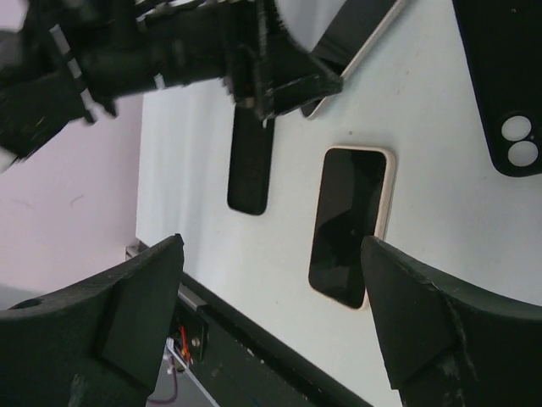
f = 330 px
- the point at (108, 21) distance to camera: 224 millimetres
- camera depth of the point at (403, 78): 279 millimetres
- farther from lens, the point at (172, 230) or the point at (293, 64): The point at (172, 230)
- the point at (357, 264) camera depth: 303 millimetres
